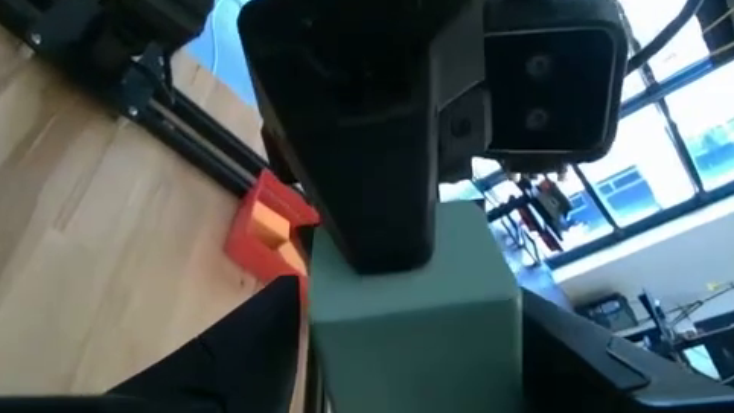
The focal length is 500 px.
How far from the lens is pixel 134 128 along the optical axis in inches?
21.36

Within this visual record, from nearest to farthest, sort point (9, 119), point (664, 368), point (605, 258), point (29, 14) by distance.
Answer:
1. point (664, 368)
2. point (9, 119)
3. point (29, 14)
4. point (605, 258)

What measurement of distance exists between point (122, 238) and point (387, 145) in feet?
1.471

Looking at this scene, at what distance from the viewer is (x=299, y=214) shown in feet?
2.163

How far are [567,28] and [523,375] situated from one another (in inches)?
4.32

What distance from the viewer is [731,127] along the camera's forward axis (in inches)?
147.09

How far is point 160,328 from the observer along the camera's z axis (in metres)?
0.453

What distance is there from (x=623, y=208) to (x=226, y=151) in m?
4.234

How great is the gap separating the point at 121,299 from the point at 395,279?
0.424 m

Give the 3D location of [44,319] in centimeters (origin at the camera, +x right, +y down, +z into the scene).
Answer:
(-25.3, 8.8, 37.2)

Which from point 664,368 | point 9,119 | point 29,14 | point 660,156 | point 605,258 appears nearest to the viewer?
point 664,368

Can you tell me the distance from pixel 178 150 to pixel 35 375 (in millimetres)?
301

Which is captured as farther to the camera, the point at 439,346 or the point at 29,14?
the point at 29,14

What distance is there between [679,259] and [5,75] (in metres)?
4.615

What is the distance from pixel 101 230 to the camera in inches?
17.64

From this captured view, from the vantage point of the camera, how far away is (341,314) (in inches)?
3.02

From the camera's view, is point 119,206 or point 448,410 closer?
point 448,410

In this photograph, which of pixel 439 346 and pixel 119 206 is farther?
pixel 119 206

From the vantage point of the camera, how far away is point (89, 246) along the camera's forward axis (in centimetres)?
43.1

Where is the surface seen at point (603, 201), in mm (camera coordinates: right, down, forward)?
(1968, -38, 4173)

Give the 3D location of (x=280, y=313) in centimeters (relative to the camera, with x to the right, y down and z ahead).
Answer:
(-1.5, 1.9, 8.5)

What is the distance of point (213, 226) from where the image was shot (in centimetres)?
57.2

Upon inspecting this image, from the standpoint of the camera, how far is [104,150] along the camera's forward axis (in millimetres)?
494
